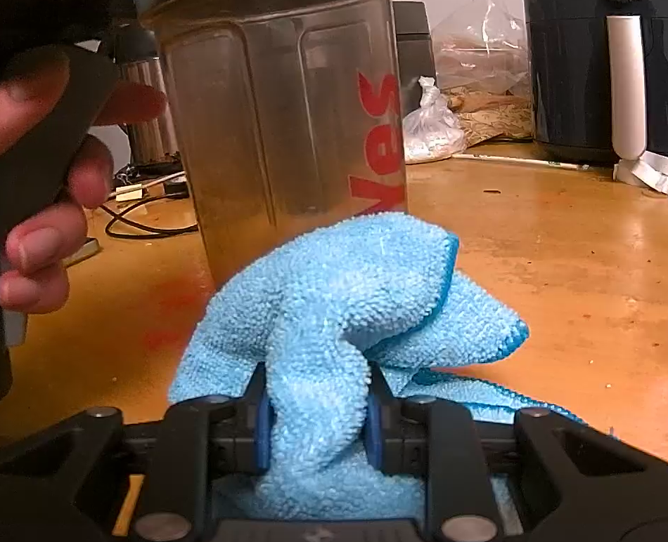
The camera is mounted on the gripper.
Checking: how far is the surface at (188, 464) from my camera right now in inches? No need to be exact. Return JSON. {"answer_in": 3}
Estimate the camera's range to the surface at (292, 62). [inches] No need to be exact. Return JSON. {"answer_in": 6}
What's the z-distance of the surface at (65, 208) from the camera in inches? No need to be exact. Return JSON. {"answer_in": 5}
